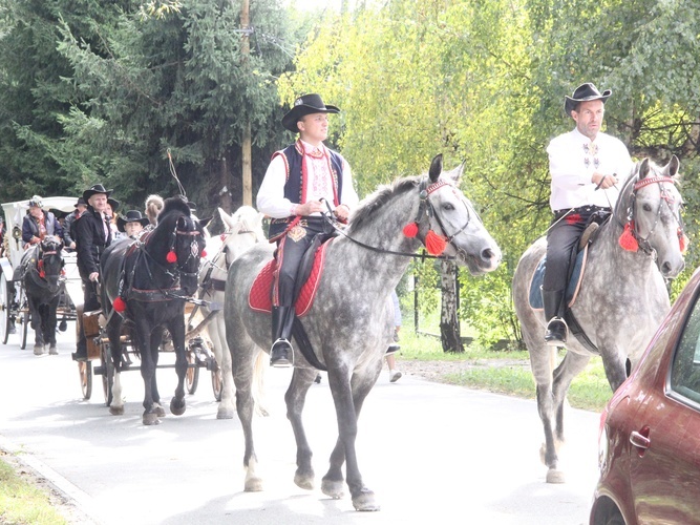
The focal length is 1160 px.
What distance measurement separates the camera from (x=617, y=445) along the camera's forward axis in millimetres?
4602

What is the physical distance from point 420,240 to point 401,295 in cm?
2386

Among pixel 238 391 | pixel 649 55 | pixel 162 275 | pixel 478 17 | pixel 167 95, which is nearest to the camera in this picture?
pixel 238 391

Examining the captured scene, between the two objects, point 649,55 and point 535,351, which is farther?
point 649,55

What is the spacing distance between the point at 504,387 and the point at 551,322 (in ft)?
21.7

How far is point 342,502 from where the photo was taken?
8390mm

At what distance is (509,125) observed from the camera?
20.0 metres

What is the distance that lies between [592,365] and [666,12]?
793cm

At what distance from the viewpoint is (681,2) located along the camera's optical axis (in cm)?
1575

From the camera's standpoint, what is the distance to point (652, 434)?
4.27 metres

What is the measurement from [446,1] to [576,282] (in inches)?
579

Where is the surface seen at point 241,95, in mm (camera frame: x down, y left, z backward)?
(-4734, 3057, -32852)

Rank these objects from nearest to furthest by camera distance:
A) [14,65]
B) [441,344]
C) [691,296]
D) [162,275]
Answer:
[691,296]
[162,275]
[441,344]
[14,65]

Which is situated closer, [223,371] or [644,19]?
[223,371]

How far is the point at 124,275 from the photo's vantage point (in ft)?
43.9

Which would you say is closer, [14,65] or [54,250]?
[54,250]

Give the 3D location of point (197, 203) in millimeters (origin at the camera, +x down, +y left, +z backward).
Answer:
(-1777, 4562, -34810)

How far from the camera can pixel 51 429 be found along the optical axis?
12390 mm

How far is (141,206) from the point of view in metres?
35.0

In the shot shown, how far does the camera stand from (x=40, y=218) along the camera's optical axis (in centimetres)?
2333

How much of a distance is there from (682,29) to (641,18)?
1434mm

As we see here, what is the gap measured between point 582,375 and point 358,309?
423 inches

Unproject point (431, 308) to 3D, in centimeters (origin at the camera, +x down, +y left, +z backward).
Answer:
(109, -196, -2784)
